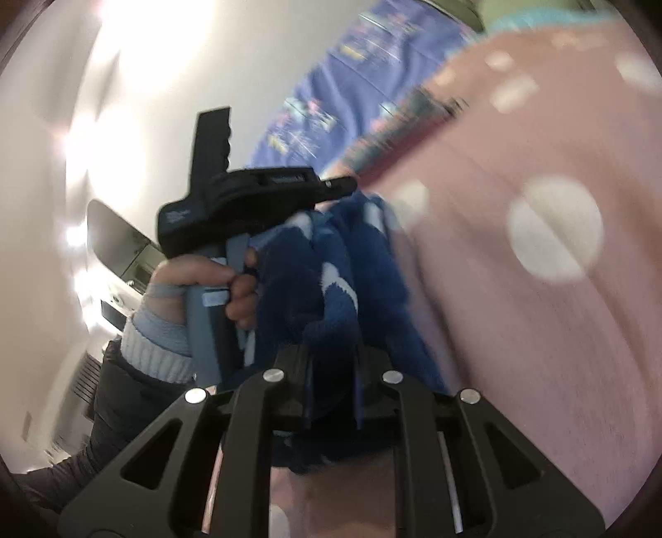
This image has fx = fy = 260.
[request] How far off is the surface at (x=216, y=337) from whoever took this picture?
[reply] 16.3 centimetres
[request] Work out how far the surface at (x=507, y=248) is from the camera's viewpoint.
[reply] 14.3 centimetres
[request] Let me know the depth of the surface at (x=492, y=166).
[reply] 18.1 centimetres
[request] The surface at (x=358, y=154): less than 80 centimetres from camera? Return a boolean.
[reply] True
